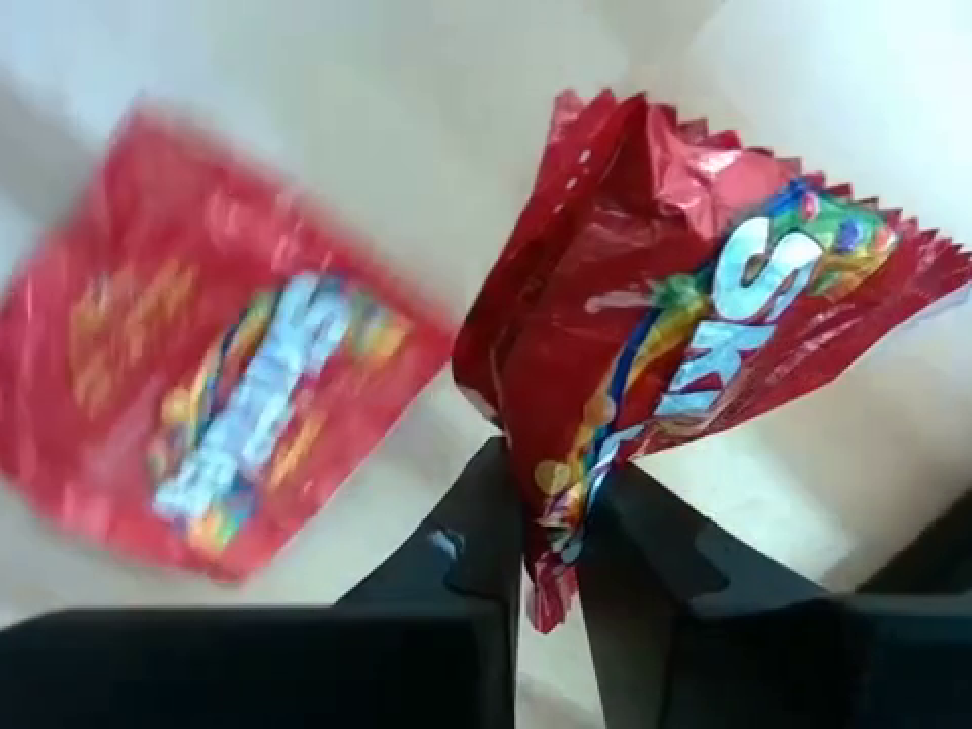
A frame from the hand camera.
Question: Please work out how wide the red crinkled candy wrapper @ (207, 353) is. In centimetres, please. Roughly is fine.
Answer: about 7 centimetres

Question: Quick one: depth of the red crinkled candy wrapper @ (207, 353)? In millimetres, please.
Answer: about 131 millimetres

